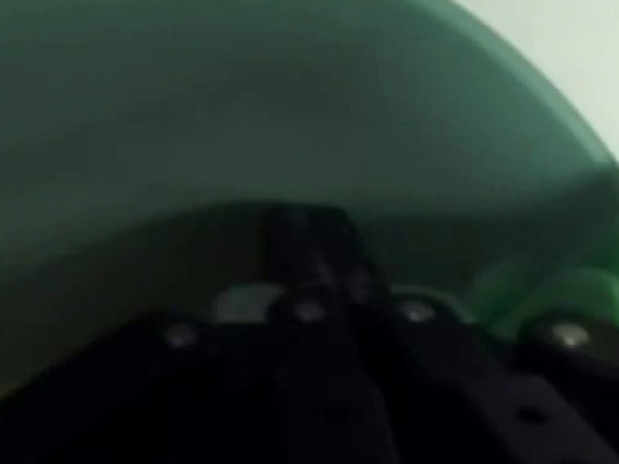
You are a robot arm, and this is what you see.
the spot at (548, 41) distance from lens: 0.201 m.
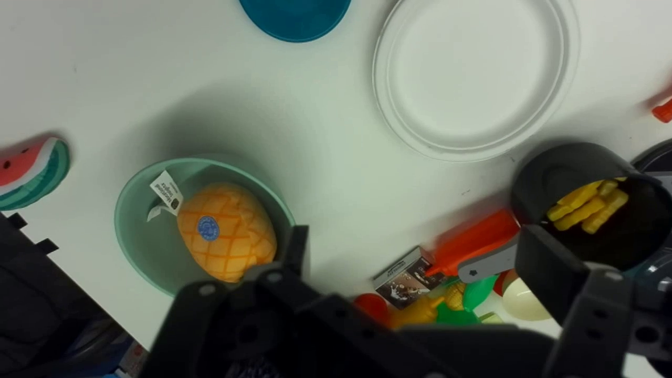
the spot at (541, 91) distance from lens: 0.357 m.
